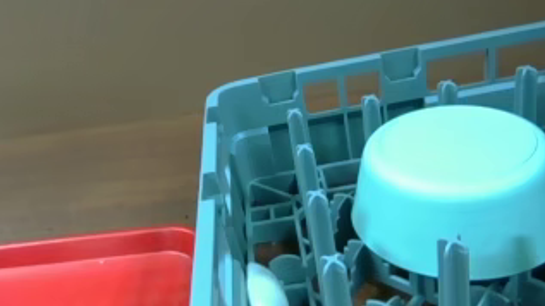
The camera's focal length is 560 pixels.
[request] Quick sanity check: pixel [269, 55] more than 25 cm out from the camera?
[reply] yes
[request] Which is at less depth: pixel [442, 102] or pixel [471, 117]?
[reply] Pixel [471, 117] is closer.
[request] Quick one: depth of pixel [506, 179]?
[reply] Roughly 27.9 cm.
